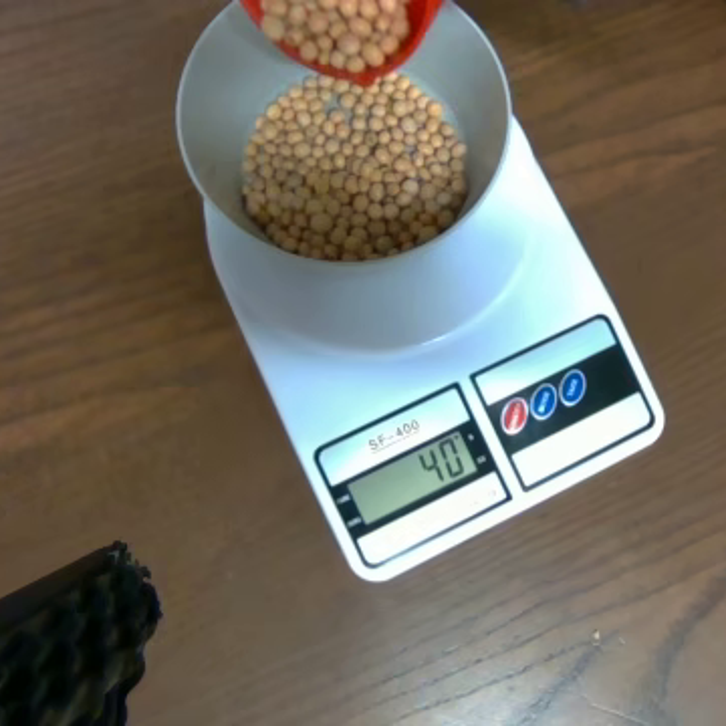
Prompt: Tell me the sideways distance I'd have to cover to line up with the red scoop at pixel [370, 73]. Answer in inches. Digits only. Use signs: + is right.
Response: -1.1

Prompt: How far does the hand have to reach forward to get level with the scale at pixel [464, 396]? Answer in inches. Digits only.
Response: 7.0

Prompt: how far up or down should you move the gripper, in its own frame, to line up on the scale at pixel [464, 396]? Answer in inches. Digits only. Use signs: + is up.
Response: -2.5

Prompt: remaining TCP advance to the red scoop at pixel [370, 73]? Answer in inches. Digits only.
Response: 5.7

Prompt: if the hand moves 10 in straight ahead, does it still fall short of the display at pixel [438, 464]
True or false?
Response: False

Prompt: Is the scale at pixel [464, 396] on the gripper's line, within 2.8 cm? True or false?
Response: False

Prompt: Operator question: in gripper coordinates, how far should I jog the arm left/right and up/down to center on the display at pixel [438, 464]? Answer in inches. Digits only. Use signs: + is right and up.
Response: -0.4, -3.5

